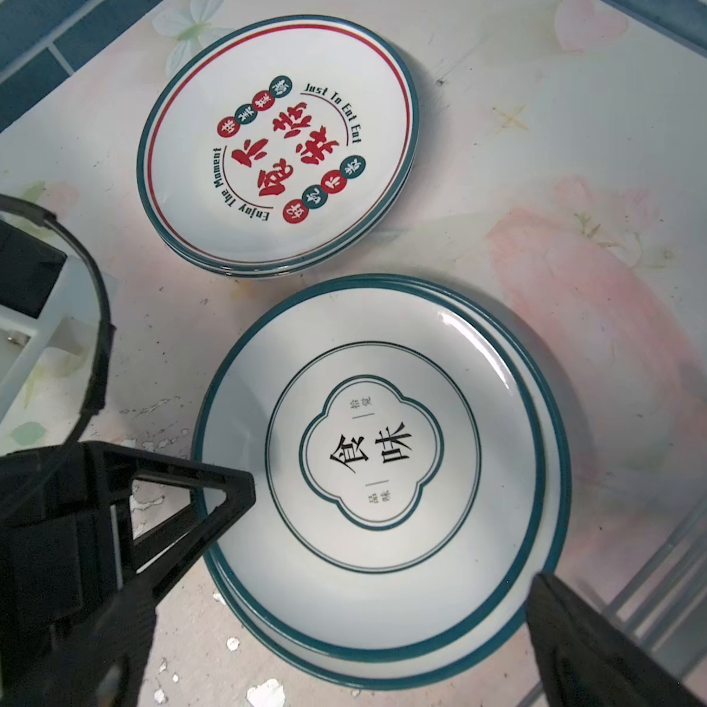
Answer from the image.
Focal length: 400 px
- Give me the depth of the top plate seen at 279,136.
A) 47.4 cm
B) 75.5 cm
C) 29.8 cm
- C
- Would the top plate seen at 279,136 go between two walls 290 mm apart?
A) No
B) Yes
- B
